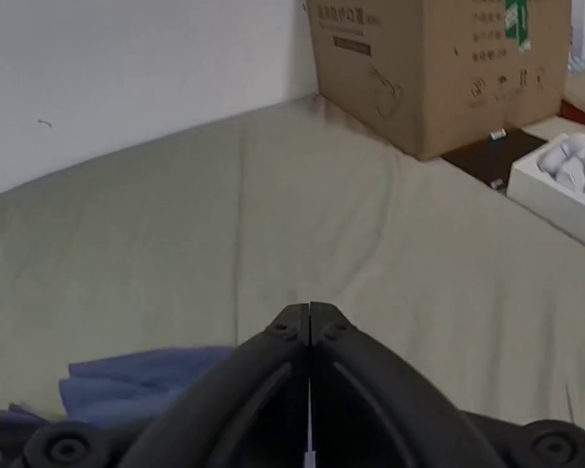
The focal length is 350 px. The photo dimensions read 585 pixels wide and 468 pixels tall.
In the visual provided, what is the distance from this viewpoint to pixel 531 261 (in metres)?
0.43

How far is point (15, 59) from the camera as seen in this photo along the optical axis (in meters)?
0.75

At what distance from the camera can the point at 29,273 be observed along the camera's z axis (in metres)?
0.58

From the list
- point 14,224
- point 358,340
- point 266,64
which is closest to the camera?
point 358,340

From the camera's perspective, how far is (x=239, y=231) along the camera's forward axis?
0.60 m

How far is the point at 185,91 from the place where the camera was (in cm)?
100.0

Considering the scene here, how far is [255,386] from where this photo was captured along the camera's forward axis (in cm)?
7.6

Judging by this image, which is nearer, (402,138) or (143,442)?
(143,442)

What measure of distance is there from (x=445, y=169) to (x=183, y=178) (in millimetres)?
580

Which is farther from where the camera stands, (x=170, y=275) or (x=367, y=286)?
(x=170, y=275)

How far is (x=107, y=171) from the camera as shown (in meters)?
0.89

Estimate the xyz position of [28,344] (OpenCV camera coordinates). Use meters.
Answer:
(-0.416, 0.199, 0.446)

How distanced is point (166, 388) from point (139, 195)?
505 mm

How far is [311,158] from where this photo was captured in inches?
30.09

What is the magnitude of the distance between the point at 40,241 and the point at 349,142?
2.495 ft

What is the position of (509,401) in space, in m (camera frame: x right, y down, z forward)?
(0.221, 0.188, 0.300)

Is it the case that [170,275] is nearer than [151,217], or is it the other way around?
[170,275]

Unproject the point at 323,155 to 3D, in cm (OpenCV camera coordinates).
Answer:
(7.0, -17.5, 76.7)

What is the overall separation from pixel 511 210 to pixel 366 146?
1.195 ft

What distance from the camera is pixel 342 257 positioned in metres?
0.52

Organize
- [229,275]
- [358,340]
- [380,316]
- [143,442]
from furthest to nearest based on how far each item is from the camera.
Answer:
1. [229,275]
2. [380,316]
3. [358,340]
4. [143,442]

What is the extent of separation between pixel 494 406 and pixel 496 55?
2.158ft

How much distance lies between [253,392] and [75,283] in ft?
2.00
